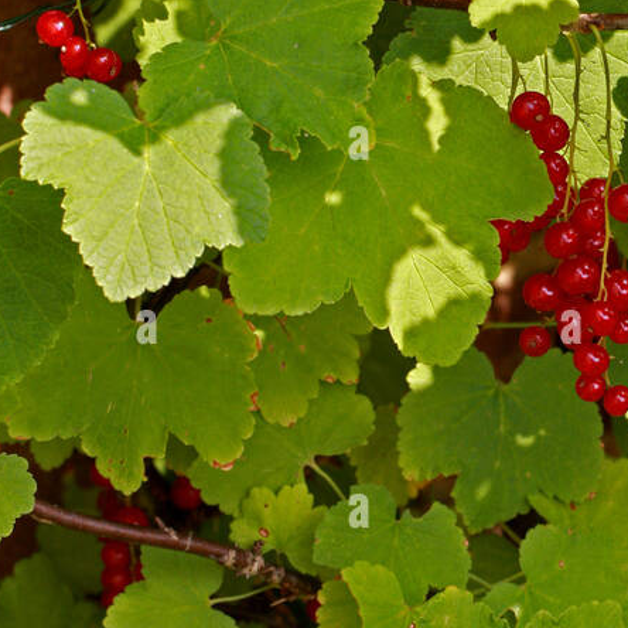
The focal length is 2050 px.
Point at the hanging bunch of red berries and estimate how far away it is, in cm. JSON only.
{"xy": [580, 262], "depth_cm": 48.8}
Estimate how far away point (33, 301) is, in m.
0.452
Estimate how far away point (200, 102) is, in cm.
43.6
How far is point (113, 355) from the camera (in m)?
0.490
